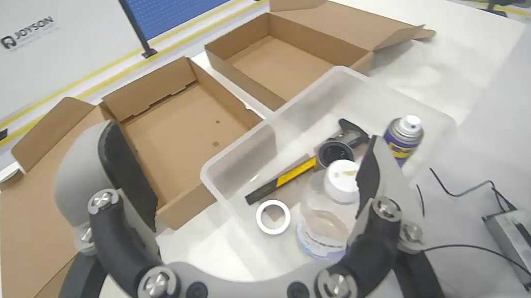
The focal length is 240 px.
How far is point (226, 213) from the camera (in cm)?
37.1
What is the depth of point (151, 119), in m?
0.535
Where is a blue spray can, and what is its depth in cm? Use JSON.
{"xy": [403, 135], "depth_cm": 29.8}
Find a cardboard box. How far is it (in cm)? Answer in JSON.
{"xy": [273, 56], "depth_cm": 62.0}
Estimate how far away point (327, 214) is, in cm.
21.0
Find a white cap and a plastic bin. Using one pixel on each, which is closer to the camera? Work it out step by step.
White cap: pixel (340, 185), depth ≈ 18.6 cm
Plastic bin: pixel (291, 134), depth ≈ 42.1 cm
Compare the depths: 18.6 < 42.1
Answer: white cap
